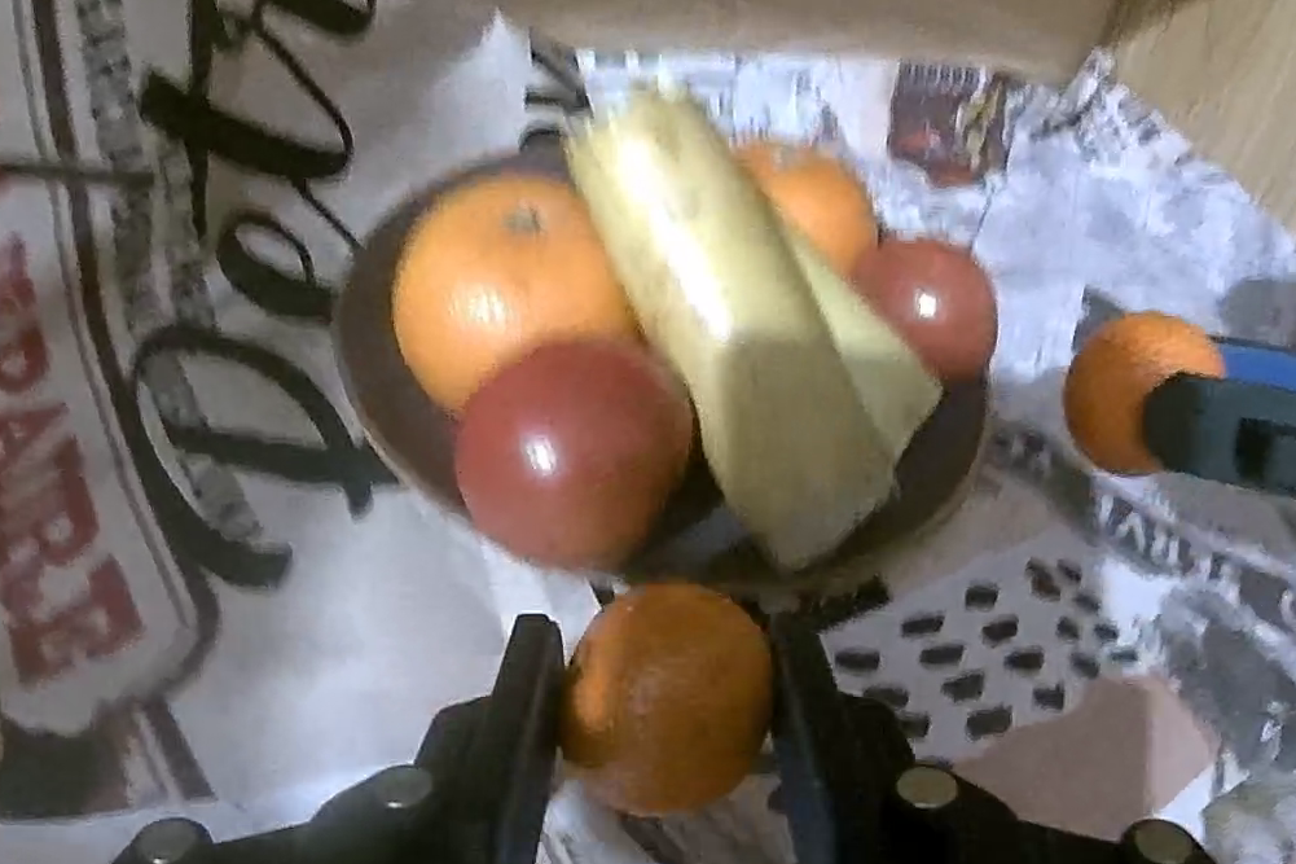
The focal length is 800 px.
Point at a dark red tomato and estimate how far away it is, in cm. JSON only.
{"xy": [928, 290], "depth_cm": 20.8}
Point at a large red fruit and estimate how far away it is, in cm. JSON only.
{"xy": [576, 443], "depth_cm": 14.0}
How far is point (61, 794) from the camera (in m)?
0.121
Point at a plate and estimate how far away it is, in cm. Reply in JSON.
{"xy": [699, 542], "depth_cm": 17.4}
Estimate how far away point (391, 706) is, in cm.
15.6
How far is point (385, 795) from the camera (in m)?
0.075
